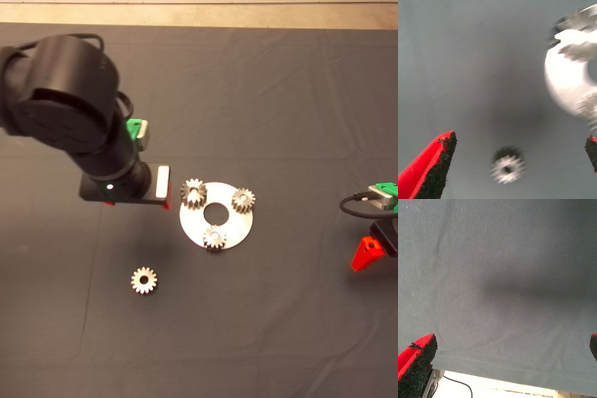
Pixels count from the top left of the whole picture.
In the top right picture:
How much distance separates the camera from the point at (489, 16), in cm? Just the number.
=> 18.5
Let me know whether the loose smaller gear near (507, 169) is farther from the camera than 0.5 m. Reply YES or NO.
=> NO
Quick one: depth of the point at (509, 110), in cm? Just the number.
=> 21.7
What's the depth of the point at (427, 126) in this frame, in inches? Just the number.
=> 8.8
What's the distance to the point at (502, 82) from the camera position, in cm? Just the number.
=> 20.6
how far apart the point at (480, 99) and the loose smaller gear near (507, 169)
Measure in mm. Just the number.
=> 117
